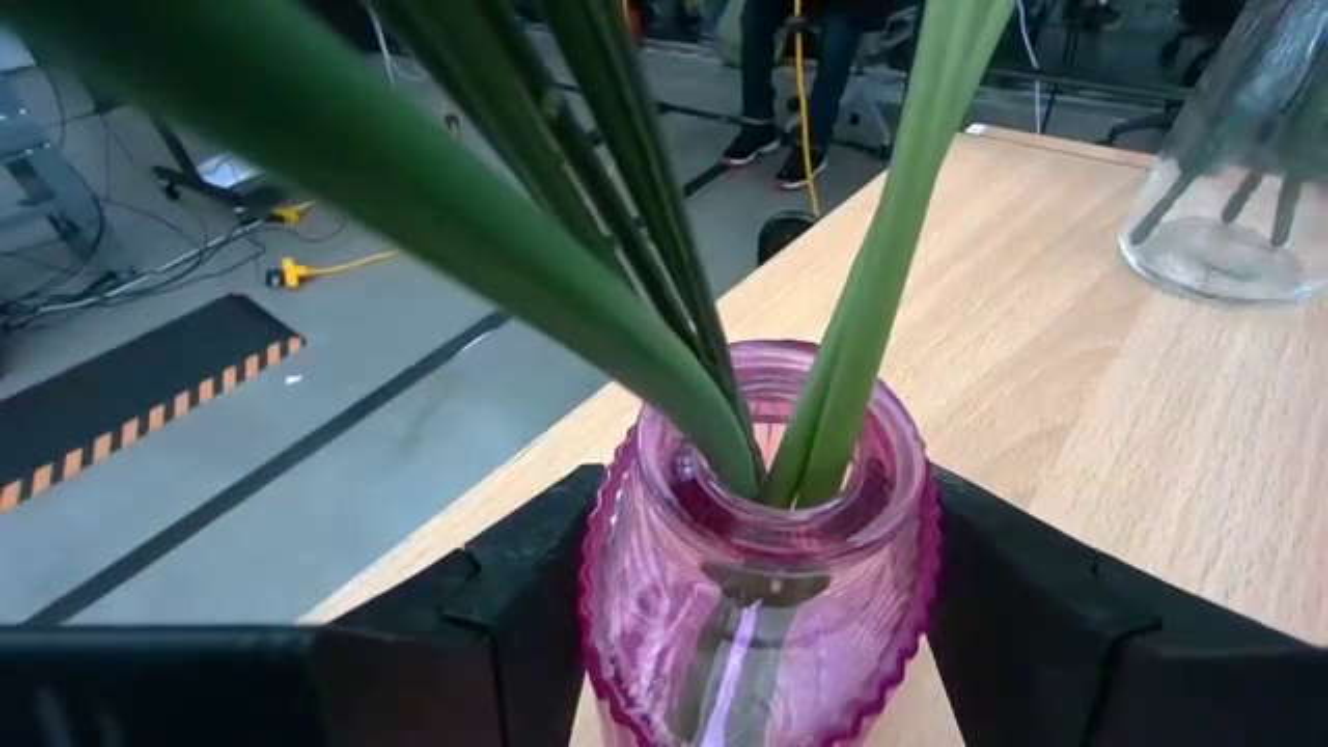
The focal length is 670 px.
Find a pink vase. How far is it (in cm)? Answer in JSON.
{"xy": [754, 602], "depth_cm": 7.7}
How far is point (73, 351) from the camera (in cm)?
195.7
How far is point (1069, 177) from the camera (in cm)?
29.3
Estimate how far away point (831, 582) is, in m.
0.078
